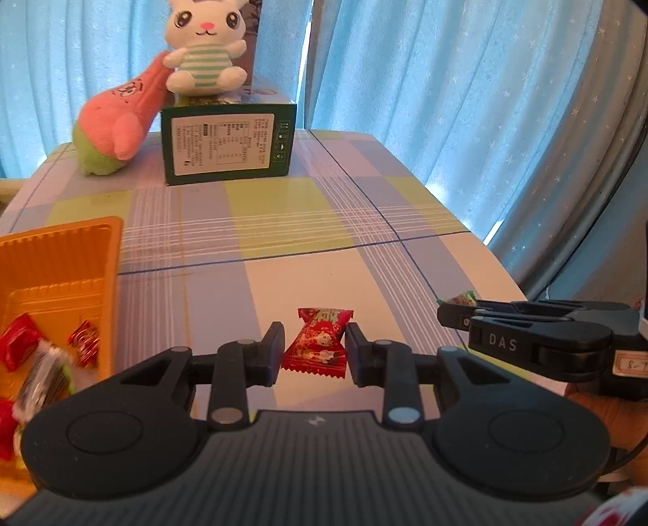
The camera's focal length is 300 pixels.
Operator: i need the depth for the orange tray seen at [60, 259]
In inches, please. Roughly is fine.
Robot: 10
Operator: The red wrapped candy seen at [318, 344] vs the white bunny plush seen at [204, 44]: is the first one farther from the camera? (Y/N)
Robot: N
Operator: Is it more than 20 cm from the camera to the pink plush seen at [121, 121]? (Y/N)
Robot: Y
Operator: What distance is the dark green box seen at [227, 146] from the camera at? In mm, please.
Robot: 425
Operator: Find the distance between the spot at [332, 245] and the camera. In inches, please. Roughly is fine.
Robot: 16
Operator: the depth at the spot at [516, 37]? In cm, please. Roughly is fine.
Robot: 54
